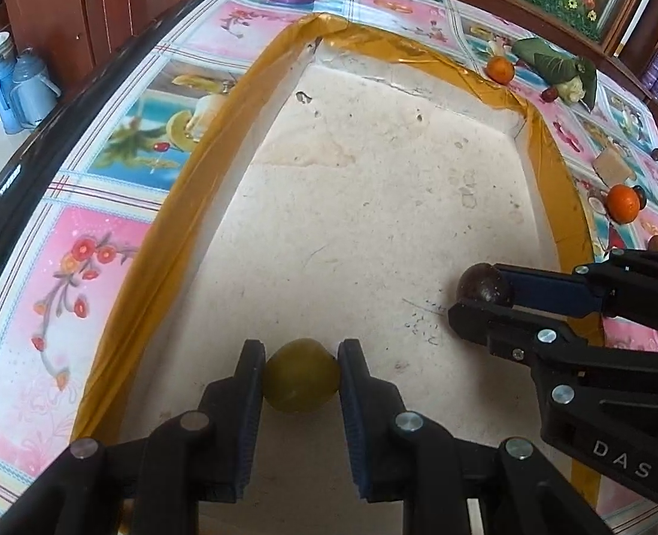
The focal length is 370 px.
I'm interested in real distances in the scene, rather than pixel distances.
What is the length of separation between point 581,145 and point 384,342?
13.20 inches

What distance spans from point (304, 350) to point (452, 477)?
6.7 centimetres

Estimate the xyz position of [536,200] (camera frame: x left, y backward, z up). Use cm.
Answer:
(-14.0, -21.7, 4.3)

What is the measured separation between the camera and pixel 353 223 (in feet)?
0.59

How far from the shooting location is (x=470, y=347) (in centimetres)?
15.8

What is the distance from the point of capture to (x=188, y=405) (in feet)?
0.39

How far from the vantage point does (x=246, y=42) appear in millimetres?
264

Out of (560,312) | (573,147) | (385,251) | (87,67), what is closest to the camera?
(560,312)

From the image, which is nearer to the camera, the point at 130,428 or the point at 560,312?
the point at 130,428

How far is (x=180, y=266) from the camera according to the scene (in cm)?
12.3

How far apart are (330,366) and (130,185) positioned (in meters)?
0.13

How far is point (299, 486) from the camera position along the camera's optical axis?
11.4 centimetres

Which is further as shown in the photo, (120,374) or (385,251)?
(385,251)

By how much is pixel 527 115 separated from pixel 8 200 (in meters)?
0.35

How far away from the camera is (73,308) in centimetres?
12.7

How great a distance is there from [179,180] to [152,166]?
0.241 ft

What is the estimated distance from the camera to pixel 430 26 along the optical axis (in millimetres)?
383

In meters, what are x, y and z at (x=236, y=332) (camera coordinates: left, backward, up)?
(0.036, -0.139, -0.025)

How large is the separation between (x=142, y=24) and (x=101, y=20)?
17.0 cm

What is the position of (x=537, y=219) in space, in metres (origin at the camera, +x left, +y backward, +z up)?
(-0.137, -0.212, 0.030)

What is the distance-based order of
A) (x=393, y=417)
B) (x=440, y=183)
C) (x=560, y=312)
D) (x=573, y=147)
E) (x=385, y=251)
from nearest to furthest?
1. (x=393, y=417)
2. (x=560, y=312)
3. (x=385, y=251)
4. (x=440, y=183)
5. (x=573, y=147)

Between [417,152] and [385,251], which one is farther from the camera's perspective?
[417,152]

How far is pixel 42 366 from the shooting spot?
0.364 feet
